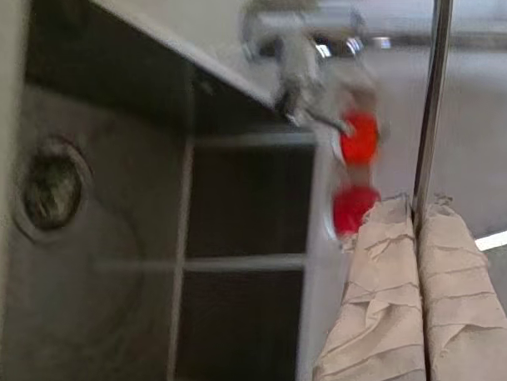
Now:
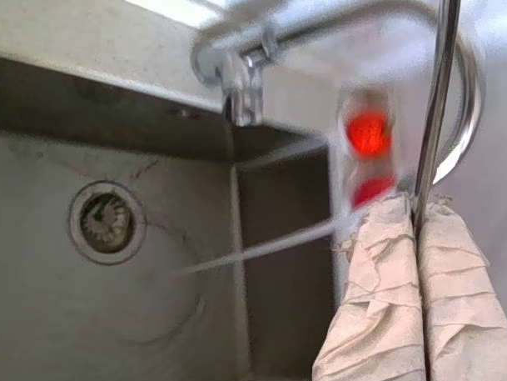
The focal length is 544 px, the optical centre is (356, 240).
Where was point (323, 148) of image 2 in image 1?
[312, 144]
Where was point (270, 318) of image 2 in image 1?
[215, 320]
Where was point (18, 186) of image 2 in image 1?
out of view
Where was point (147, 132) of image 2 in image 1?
[137, 93]
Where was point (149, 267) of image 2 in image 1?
[92, 250]
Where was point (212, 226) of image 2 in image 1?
[160, 206]
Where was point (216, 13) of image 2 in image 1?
out of view
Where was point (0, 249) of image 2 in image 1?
out of view
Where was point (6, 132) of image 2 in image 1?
out of view
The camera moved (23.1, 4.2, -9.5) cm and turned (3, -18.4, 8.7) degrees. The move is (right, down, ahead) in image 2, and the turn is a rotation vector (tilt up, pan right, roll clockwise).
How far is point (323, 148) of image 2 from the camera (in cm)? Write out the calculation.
Same point in image 1: (312, 144)
Lens distortion: small
Corrected for the turn = (312, 144) rotated by (-3, 18.4, -8.7) degrees = (476, 166)
Shift in x = 476 − 323 = 153 px
Pixels from centre = 476 − 356 = 120 px
Depth = (focal length × move right − pixels from centre × move ahead) ÷ shift = (544 × 23.1 − 120 × (-9.5)) ÷ 153 = (12566.4 − (-1140)) ÷ 153 = 13706.4 ÷ 153 = 89.6 cm
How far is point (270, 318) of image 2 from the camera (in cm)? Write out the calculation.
Same point in image 1: (215, 320)
Lens distortion: small
Corrected for the turn = (215, 320) rotated by (-3, 18.4, -8.7) degrees = (407, 354)
Shift in x = 407 − 270 = 137 px
Pixels from centre = 407 − 356 = 51 px
Depth = (focal length × move right − pixels from centre × move ahead) ÷ shift = (544 × 23.1 − 51 × (-9.5)) ÷ 137 = (12566.4 − (-484.5)) ÷ 137 = 13050.9 ÷ 137 = 95.3 cm
